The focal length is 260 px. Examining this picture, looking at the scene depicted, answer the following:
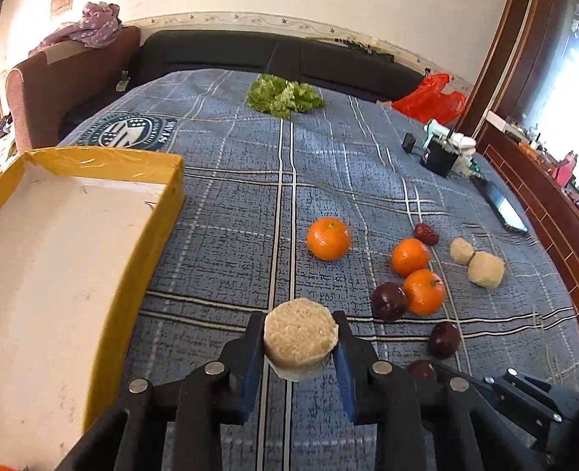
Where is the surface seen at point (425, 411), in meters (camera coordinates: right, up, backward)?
(0.042, -0.054, -0.058)

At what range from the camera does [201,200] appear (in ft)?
0.744

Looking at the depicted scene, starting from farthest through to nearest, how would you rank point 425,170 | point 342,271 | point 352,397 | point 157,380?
point 425,170 → point 342,271 → point 157,380 → point 352,397

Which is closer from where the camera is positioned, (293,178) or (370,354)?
(370,354)

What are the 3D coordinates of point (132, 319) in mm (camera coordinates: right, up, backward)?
(-93, -48, -126)

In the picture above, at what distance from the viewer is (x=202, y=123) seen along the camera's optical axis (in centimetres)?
33.1

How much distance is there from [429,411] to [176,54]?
1.665 metres

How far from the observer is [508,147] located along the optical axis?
0.848m

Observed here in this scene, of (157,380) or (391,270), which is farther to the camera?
(391,270)

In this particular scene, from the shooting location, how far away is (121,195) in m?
0.208

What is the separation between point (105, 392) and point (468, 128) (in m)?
1.851

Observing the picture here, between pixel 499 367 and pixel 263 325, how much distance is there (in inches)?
8.98

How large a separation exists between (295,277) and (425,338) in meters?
0.115

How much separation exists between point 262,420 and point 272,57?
149.0 centimetres

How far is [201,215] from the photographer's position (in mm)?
215

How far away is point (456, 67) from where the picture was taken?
1207mm

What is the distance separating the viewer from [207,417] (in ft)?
0.179

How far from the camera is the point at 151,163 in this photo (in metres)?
0.203

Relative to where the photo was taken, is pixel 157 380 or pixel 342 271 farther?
pixel 342 271

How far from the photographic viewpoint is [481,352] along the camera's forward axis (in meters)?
0.166

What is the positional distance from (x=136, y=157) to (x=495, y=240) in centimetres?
45.2

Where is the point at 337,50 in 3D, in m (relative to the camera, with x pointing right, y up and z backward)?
(0.255, 1.042, -1.154)

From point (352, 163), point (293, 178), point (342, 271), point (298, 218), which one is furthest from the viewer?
point (352, 163)
